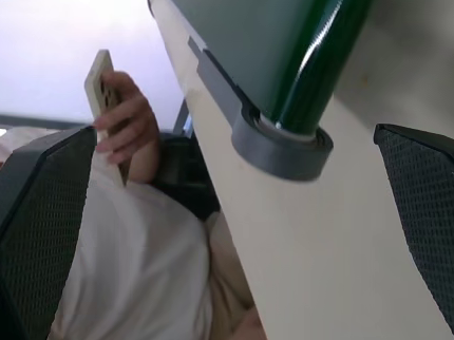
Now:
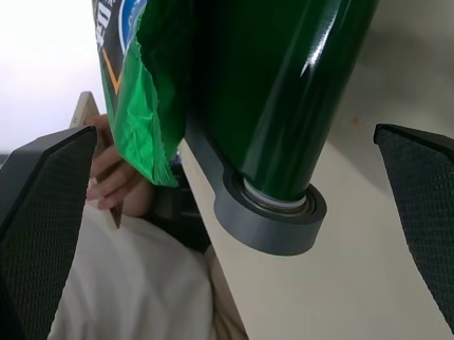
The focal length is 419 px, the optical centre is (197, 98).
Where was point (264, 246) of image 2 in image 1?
[276, 170]
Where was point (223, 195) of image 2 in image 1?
[241, 124]
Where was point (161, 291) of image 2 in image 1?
[160, 253]
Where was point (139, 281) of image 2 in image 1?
[140, 242]
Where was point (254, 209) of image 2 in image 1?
[270, 137]
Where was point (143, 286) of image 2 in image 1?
[143, 247]
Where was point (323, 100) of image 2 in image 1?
[339, 42]
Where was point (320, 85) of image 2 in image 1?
[336, 31]
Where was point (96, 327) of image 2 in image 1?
[97, 281]
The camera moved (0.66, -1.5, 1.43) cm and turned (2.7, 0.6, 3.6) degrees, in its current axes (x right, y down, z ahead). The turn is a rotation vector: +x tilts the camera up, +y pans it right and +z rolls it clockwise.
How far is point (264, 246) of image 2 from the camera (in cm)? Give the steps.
In image 1: (276, 170)
Lens distortion: small
Without the rotation = (276, 170) rotated by (-2.7, -0.6, -3.6) degrees = (277, 185)
Disparity in y = 185 − 246 = -61 px
Pixels from centre = 185 − 98 = 87 px
Depth = (focal length × move down − pixels from centre × move ahead) ÷ disparity = (419 × (-1.5) − 87 × 1.43) ÷ (-61) = (-628.5 − 124.41) ÷ (-61) = -752.91 ÷ (-61) = 12.3 cm
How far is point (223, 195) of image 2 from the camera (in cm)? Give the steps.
In image 1: (241, 124)
Lens distortion: small
Without the rotation = (241, 124) rotated by (-2.7, -0.6, -3.6) degrees = (239, 141)
Disparity in y = 141 − 195 = -54 px
Pixels from centre = 141 − 98 = 43 px
Depth = (focal length × move down − pixels from centre × move ahead) ÷ disparity = (419 × (-1.5) − 43 × 1.43) ÷ (-54) = (-628.5 − 61.49) ÷ (-54) = -689.99 ÷ (-54) = 12.8 cm
